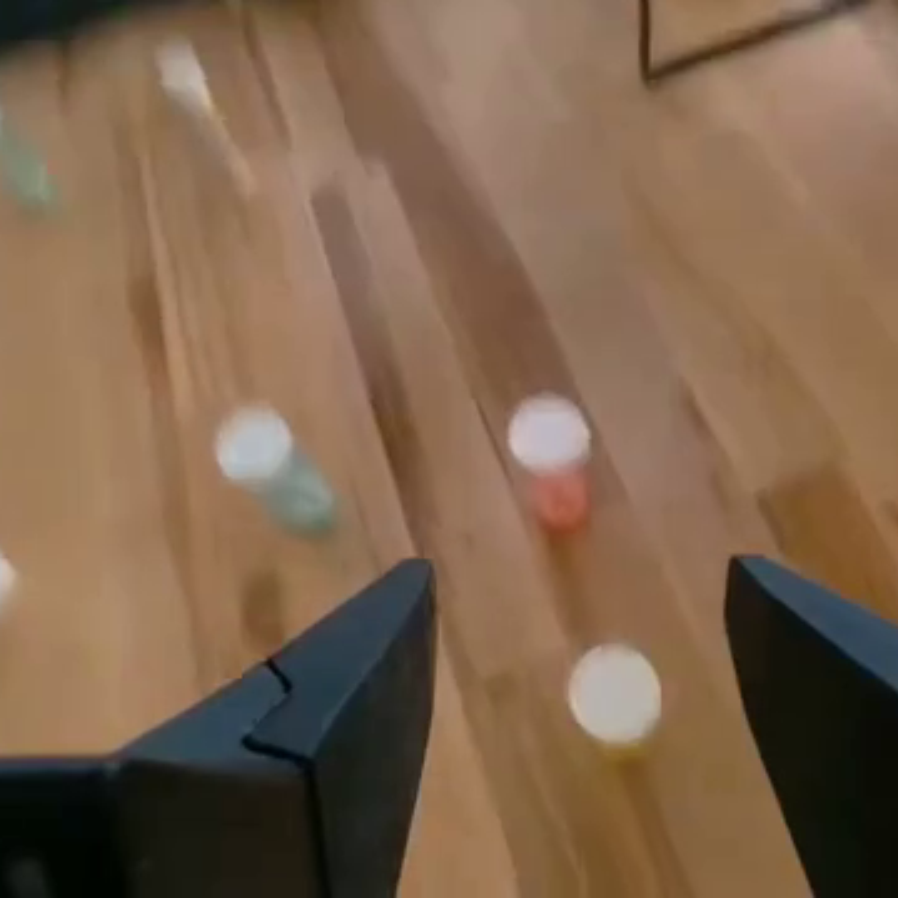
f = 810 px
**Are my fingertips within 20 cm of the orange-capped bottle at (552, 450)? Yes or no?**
yes

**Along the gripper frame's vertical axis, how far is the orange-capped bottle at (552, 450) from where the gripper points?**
down by 3.9 cm

